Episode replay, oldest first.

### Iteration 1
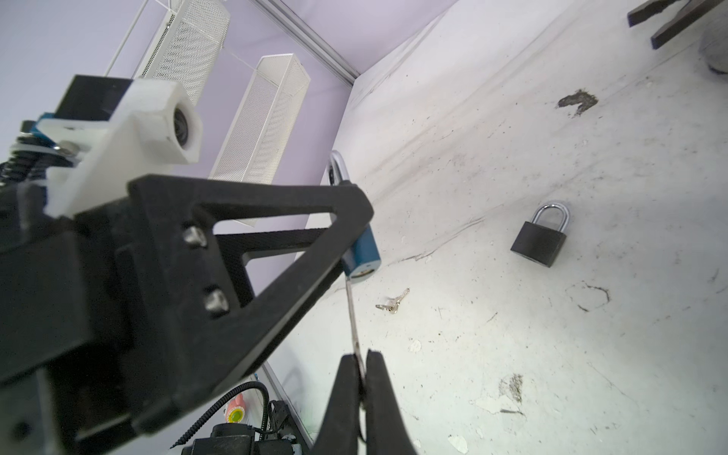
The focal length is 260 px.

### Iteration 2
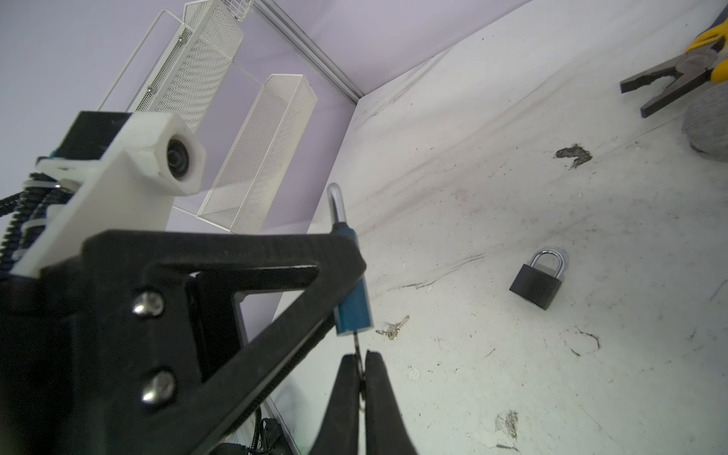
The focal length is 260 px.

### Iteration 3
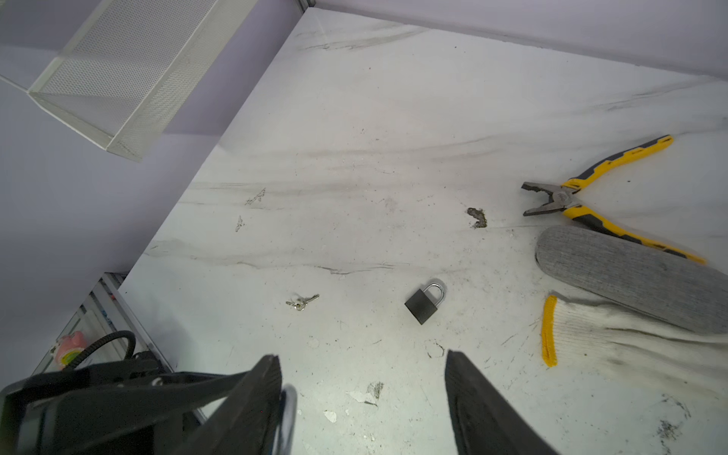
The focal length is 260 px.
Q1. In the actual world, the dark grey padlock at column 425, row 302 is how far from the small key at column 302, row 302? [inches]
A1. approx. 7.1 inches

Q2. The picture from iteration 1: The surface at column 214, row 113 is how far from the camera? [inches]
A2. approx. 21.7 inches

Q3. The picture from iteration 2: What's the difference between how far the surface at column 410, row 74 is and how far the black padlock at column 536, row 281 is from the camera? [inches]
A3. approx. 13.6 inches

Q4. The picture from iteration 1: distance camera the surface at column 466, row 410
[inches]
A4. approx. 8.8 inches

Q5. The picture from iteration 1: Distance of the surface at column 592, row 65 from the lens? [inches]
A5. approx. 9.5 inches

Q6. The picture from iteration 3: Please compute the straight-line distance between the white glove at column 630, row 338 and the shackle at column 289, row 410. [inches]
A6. approx. 15.6 inches

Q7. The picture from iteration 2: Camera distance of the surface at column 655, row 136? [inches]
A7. approx. 8.6 inches

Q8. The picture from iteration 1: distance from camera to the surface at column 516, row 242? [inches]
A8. approx. 9.0 inches

